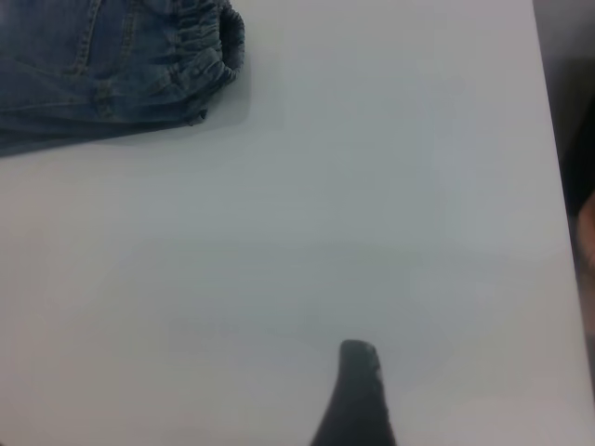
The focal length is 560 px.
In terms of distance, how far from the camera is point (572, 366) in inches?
16.45

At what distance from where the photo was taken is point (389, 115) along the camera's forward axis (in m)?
0.557

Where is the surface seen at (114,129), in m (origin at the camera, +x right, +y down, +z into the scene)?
(-0.163, -0.090, 0.521)

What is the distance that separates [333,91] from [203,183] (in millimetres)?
170

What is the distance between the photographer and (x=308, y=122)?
0.551 meters

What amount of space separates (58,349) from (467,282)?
12.62 inches

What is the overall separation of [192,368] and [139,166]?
198 mm

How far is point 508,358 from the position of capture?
0.421 meters

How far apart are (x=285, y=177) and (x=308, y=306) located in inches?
5.09

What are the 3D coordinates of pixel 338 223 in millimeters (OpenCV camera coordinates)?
(40, -4, 489)

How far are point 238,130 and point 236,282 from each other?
0.162m

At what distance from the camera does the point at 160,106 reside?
50.6cm

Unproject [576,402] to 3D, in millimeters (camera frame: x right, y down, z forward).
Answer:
(201, 124, 403)

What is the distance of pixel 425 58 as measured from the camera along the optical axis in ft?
1.968

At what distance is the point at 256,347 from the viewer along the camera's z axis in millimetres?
429

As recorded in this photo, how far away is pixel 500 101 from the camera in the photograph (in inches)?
22.27

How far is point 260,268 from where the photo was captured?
46.4 cm

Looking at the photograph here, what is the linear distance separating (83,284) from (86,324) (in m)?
0.035
